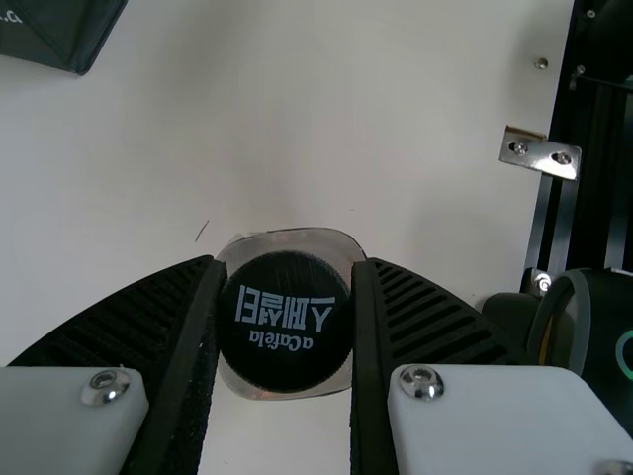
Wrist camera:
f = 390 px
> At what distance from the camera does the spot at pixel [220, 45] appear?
The z-distance from the camera to the spot at pixel [220, 45] is 15.6 in.
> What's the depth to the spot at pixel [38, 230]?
From the lens, the spot at pixel [38, 230] is about 13.9 in away.
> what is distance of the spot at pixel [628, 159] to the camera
Judging by eye, the spot at pixel [628, 159] is 13.7 in from the camera.
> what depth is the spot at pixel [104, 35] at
The spot at pixel [104, 35] appears at a camera distance of 15.6 in.
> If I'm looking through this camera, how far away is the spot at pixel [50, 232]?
Relative to the camera, the spot at pixel [50, 232] sits at a depth of 13.8 in.
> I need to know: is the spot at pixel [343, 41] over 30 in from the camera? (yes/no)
no
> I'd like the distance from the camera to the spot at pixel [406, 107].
The distance between the lens and the spot at pixel [406, 107] is 14.5 in.
